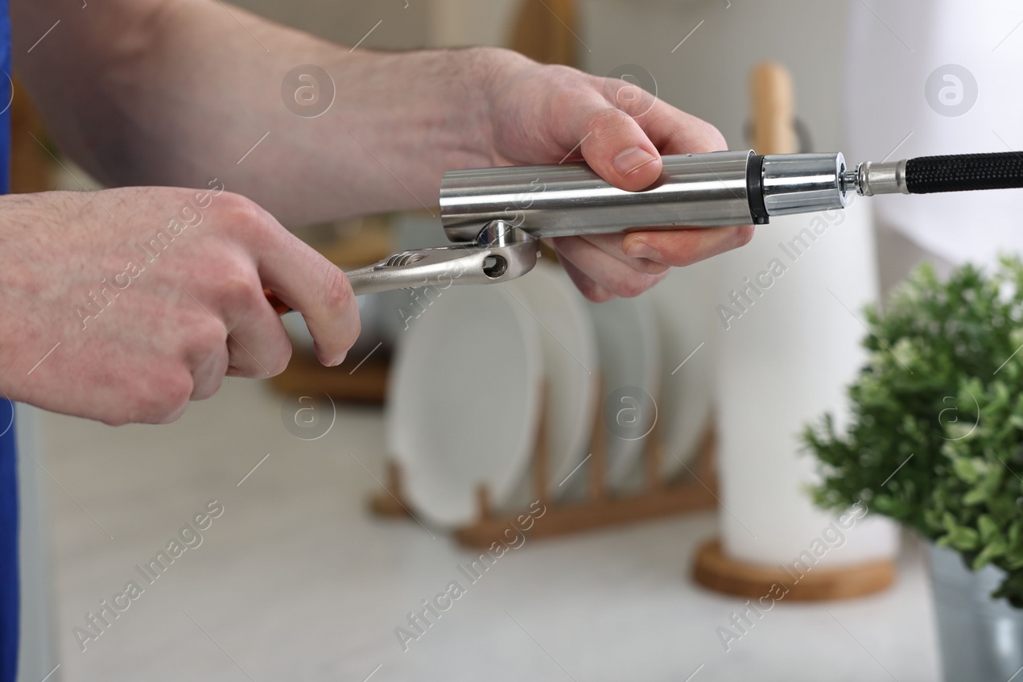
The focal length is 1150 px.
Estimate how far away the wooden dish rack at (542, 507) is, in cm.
116.7
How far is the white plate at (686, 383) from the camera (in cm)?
120.8
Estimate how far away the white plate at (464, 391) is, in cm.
121.0
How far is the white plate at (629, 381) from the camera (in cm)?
119.4
